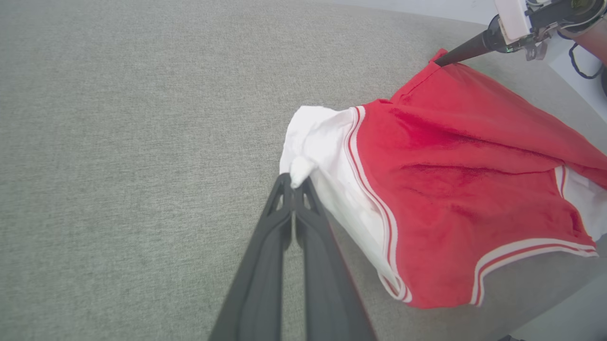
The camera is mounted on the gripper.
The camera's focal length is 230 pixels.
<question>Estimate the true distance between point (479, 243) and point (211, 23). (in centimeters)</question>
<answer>37.9cm.</answer>
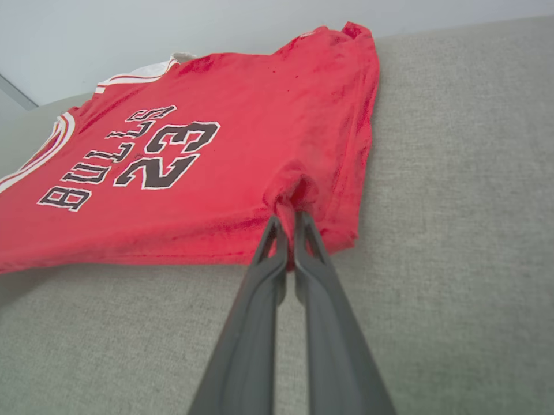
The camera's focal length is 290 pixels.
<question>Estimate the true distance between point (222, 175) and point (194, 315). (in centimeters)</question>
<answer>9.8cm.</answer>
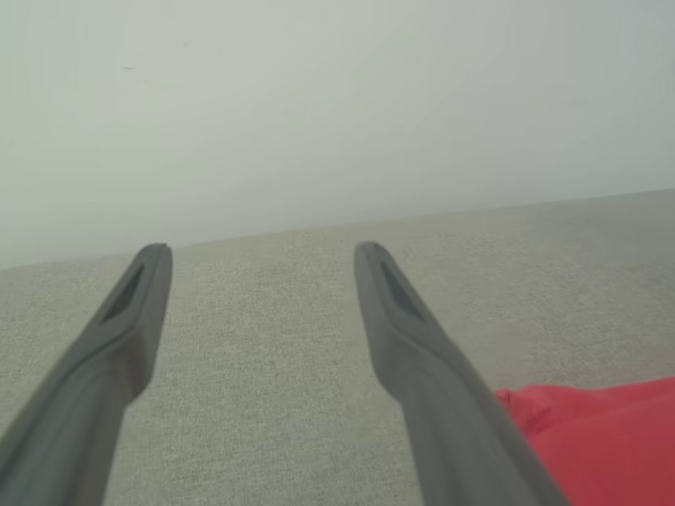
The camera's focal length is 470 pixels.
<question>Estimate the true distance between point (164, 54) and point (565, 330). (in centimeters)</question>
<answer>51.2cm.</answer>
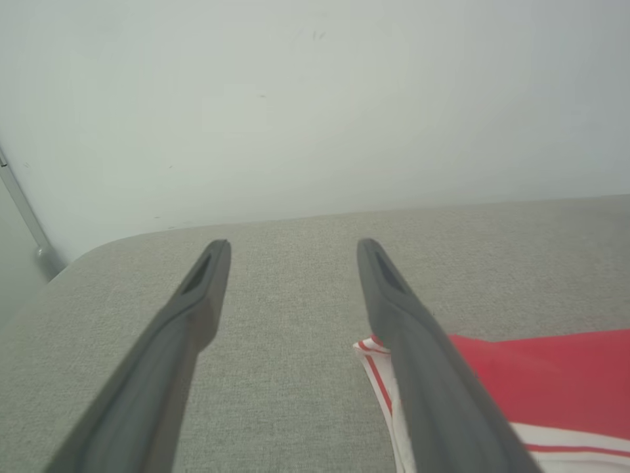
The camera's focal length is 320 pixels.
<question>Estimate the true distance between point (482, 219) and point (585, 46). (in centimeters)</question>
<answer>42.9cm.</answer>
